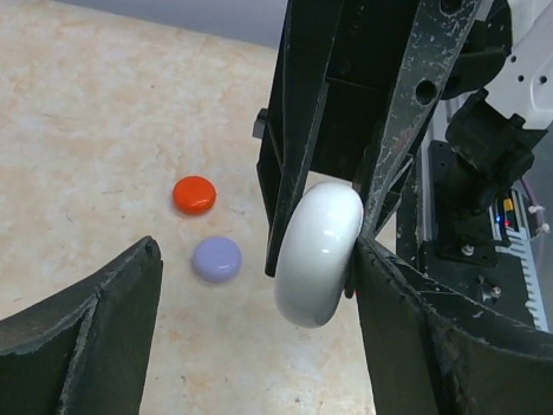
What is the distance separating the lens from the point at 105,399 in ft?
0.32

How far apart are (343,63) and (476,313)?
13.6cm

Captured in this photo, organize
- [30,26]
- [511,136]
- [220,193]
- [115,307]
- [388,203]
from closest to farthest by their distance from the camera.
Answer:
[115,307] < [388,203] < [511,136] < [220,193] < [30,26]

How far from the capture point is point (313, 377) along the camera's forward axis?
42.6cm

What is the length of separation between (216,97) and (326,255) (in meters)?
0.56

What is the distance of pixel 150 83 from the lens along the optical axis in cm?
65.6

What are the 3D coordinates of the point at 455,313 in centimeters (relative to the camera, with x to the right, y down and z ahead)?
(3.3, 2.0, 8.8)

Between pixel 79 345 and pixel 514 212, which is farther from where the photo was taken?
pixel 514 212

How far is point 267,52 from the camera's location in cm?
75.0

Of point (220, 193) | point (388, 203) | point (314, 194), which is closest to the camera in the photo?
point (314, 194)

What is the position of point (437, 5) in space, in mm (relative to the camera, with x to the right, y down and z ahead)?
(58, -73, 166)

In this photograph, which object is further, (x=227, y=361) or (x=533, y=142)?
(x=533, y=142)

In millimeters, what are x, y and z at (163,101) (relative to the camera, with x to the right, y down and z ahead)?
(-158, -149, 635)

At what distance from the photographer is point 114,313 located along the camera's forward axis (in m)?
0.10

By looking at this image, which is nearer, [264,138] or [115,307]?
[115,307]

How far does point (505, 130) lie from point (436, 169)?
0.14 m

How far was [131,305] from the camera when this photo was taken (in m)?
0.11

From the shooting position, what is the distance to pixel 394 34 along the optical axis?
0.611 ft

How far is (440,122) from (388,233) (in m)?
0.23

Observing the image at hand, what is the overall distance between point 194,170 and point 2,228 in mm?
218

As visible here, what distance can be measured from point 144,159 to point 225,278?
19.8cm

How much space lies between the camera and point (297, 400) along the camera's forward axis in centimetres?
41.1

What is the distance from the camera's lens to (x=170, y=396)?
1.297ft
